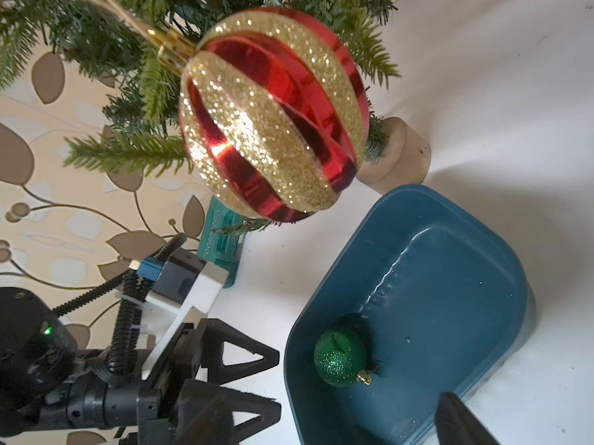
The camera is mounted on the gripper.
Applying a synthetic depth-of-field filter focused right near the lens, which would lose less detail, the glittery green ball @ x=339, y=356 or the red-and-gold ball @ x=274, y=114?
Answer: the red-and-gold ball
If the photo were flipped upside down, which of the glittery green ball @ x=339, y=356 or the red-and-gold ball @ x=274, y=114 would end up nearer the bottom edge?
Answer: the red-and-gold ball
